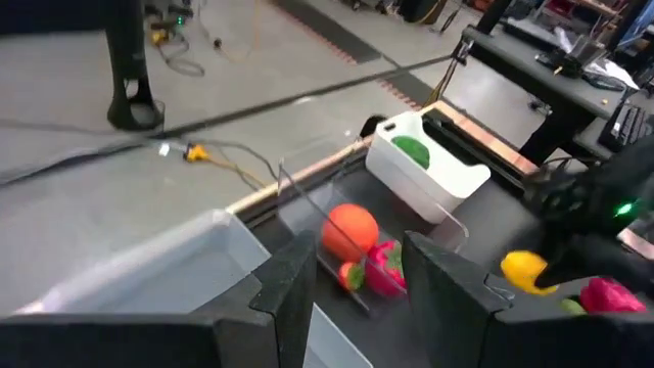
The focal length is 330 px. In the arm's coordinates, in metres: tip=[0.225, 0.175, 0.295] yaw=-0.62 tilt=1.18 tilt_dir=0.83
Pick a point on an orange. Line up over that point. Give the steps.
Orange: pixel (349, 229)
Going straight down, the gripper lands: below the image
Gap right in the image ≈ 0.080 m
Gap up in the image ≈ 0.206 m
Image right, in the arm's axes = (cos(yaw), sin(yaw)) = (cos(-0.62), sin(-0.62)) = (0.814, -0.581)
Image up, in the arm's axes = (-sin(yaw), cos(yaw)) = (0.581, 0.814)
Move = gap right × image right + gap up × image up = 0.080 × (0.814, -0.581) + 0.206 × (0.581, 0.814) = (0.185, 0.121) m
Target = tip + move = (0.225, 0.175) + (0.185, 0.121) = (0.410, 0.296) m
Distance to move = √(0.185² + 0.121²) = 0.221 m
Lined up to begin with (within 0.02 m)? 0.221 ≥ 0.02, so no
